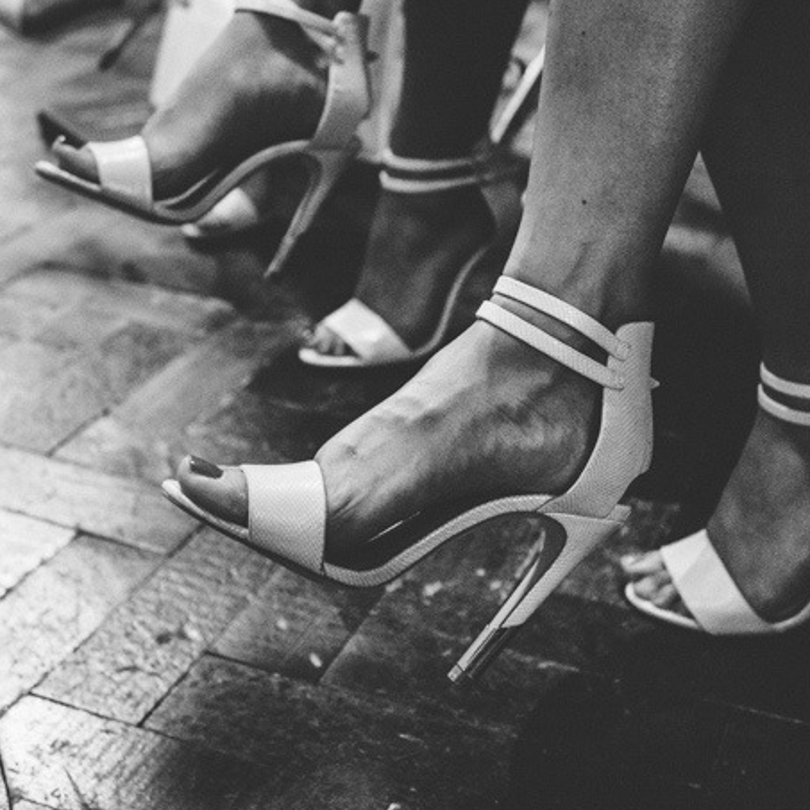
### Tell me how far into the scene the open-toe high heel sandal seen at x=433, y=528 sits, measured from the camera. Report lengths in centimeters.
About 69.4 centimeters

